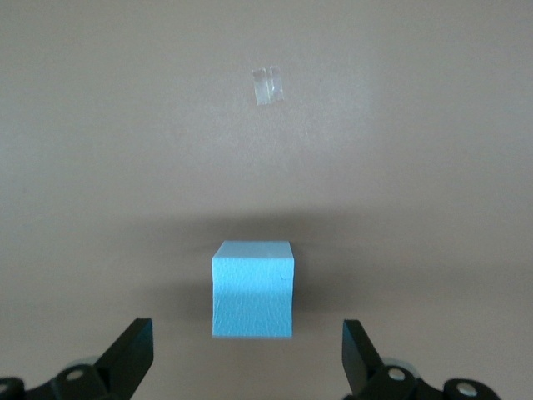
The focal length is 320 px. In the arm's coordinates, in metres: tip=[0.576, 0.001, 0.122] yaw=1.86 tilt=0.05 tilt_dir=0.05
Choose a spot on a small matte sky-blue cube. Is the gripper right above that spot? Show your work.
Small matte sky-blue cube: pixel (252, 271)
Going straight down, the gripper lands at: (253, 294)
Error right in the image ≈ 0.000 m
Error up in the image ≈ 0.015 m
Image right, in the arm's axes = (cos(yaw), sin(yaw)) = (cos(1.86), sin(1.86)) = (-0.285, 0.958)
Image up, in the arm's axes = (-sin(yaw), cos(yaw)) = (-0.958, -0.285)
Move = error right × image right + error up × image up = 0.000 × (-0.285, 0.958) + 0.015 × (-0.958, -0.285) = (-0.014, -0.004) m
Goal = tip + move = (0.576, 0.001) + (-0.014, -0.004) = (0.562, -0.003) m
Length of the move = √((-0.014)² + (-0.004)²) = 0.015 m
Lined up (within 0.02 m)? 0.015 < 0.02, so yes
